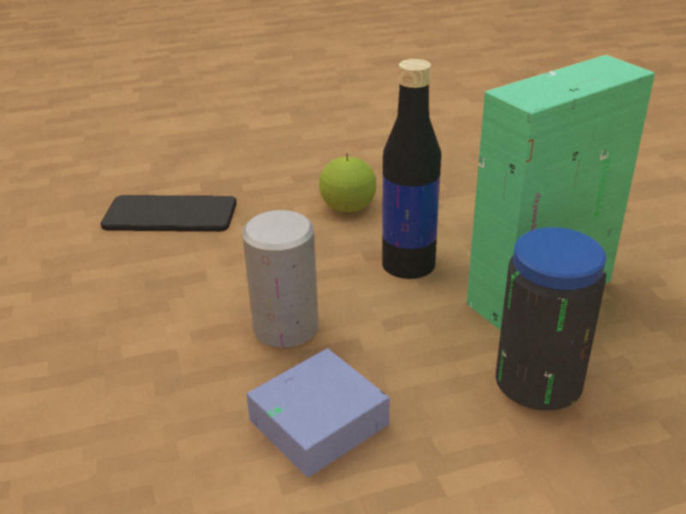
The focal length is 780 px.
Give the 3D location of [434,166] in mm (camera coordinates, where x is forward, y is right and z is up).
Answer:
(781, 91, 90)

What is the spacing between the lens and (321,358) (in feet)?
2.29

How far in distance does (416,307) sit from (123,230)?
0.38m

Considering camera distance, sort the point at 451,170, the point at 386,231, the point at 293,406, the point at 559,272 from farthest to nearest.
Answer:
the point at 451,170 → the point at 386,231 → the point at 293,406 → the point at 559,272

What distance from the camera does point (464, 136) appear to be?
1.14 metres

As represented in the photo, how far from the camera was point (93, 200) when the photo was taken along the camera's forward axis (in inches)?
39.64

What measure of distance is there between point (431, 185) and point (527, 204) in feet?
0.41

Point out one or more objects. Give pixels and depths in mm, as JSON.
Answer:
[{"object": "phone", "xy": [170, 213], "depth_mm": 958}, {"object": "box", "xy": [554, 165], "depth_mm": 687}, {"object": "jar", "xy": [550, 317], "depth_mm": 620}]

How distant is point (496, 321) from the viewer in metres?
0.78

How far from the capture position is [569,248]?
0.63 m

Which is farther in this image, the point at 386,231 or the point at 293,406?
the point at 386,231

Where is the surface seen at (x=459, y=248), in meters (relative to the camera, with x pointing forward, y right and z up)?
(0.896, 0.133, 0.009)

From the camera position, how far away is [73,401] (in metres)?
0.71

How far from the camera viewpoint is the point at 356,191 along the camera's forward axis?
927 millimetres

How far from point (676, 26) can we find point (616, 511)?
119.9 centimetres

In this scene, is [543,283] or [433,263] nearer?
[543,283]

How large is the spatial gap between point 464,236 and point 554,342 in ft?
0.98

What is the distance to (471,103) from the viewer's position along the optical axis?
1.23m
